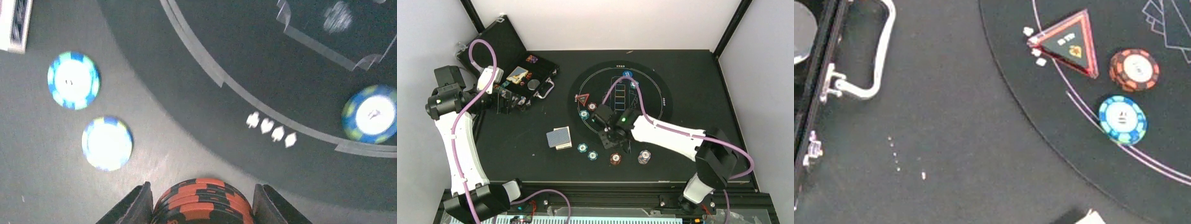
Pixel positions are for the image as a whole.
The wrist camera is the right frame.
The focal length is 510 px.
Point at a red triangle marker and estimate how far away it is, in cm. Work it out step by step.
Position in the image: (1067, 44)
Endpoints: (1042, 53), (1092, 43)
Size in the image = sqrt((1092 - 1042)**2 + (53 - 43)**2) = 51 px
Physical size ~ 4.9 cm
Distance from the camera = focal length * physical size / size in the image = 510 * 4.9 / 51 = 49.0 cm
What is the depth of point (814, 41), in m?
0.403
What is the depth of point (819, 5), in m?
0.438
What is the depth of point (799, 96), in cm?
39.6
